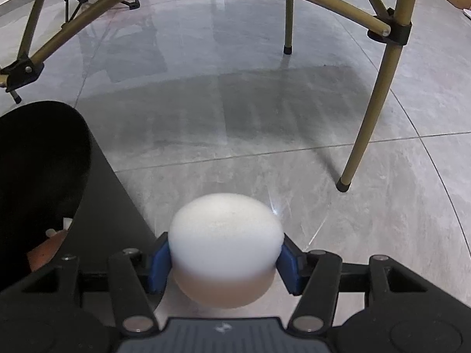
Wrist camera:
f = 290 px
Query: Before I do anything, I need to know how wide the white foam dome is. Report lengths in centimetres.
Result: Roughly 4.6 cm
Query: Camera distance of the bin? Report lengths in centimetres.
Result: Roughly 29.0 cm
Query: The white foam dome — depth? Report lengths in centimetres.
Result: Roughly 11.3 cm
